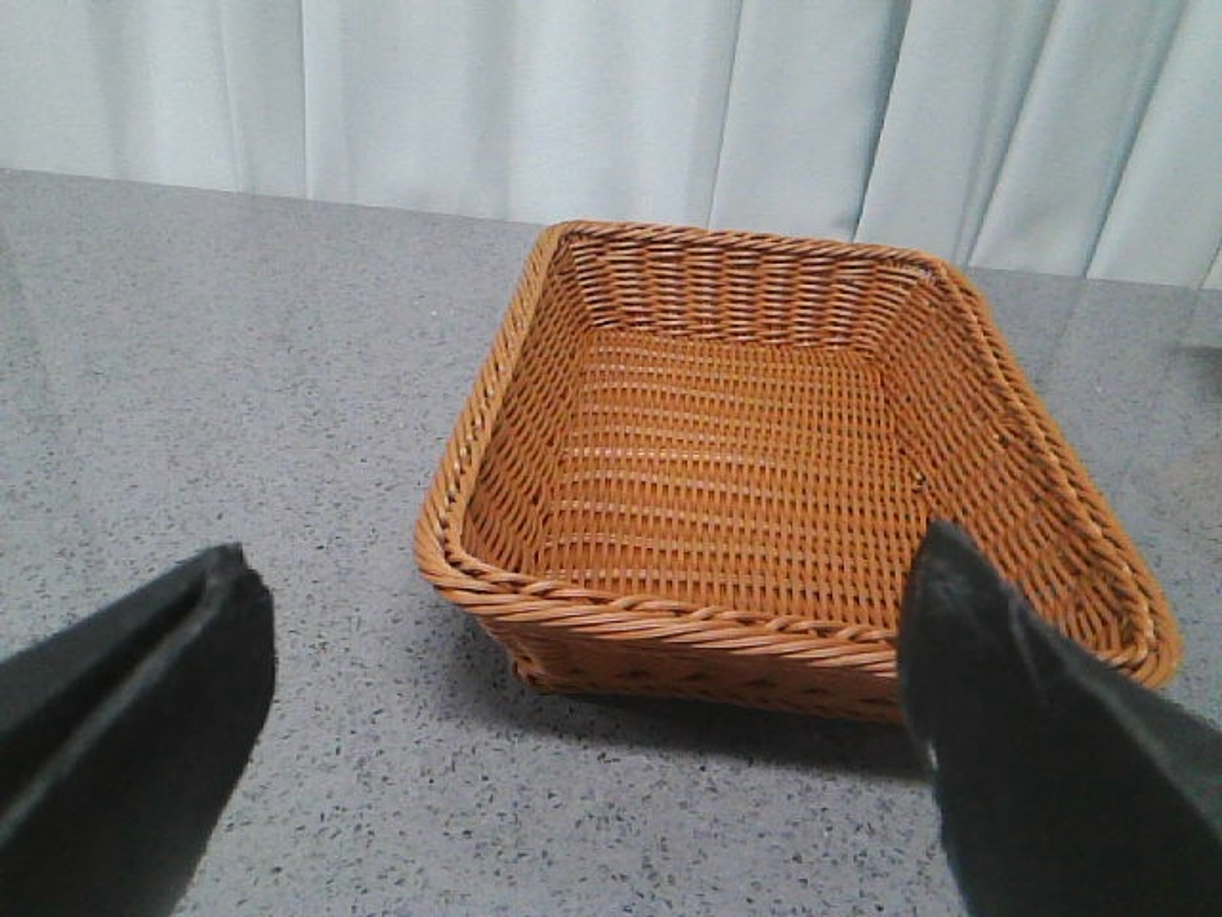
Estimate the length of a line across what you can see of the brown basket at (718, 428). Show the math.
True size ≈ 24.2 cm
Opposite edges: (449, 443), (1103, 502)
Size in the image = √((1103 - 449)² + (502 - 443)²) = 657 px
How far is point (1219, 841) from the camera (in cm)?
6.2
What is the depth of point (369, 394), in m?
0.497
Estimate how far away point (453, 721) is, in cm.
31.9
